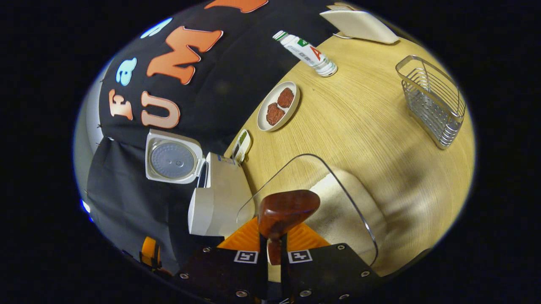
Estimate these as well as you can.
Does the point at (302, 91) sit beyond the 500 mm mark from the camera?
Answer:
no
Need depth of the small seasoning dish at (241, 145) from the camera. [millimeters]
Answer:
593
Checking: how far is the rice cooker at (219, 198) from my camera right now? [millimeters]
Answer:
278
Quick one: the point at (287, 55) or the table at (380, 126), which is farther out from the camera?
Answer:
point at (287, 55)
